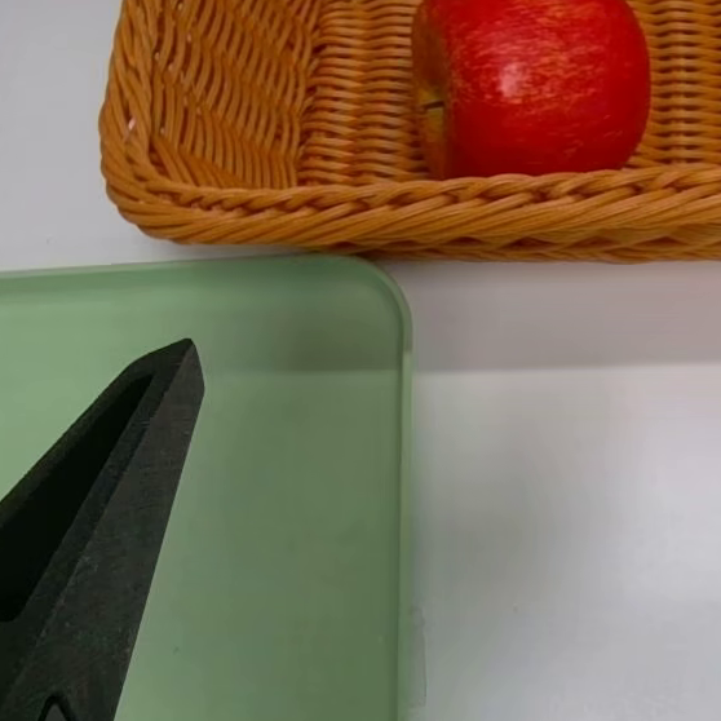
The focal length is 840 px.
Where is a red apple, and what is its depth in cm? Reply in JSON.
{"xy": [527, 43], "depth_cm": 24.3}
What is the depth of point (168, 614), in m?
0.29
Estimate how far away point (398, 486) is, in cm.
29.3
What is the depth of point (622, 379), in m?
0.30
